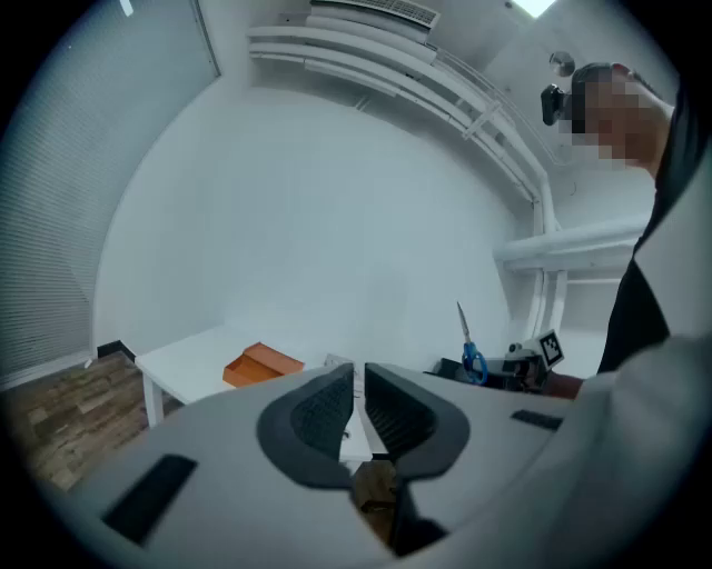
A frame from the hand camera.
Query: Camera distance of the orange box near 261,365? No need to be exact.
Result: roughly 56 centimetres
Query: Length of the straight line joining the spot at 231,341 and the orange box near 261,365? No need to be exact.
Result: roughly 28 centimetres
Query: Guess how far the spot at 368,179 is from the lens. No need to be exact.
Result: roughly 98 centimetres
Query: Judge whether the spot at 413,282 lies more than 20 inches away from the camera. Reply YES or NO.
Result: YES
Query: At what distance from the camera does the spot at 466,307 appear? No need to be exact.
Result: roughly 110 centimetres
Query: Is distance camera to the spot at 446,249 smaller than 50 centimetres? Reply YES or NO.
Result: NO
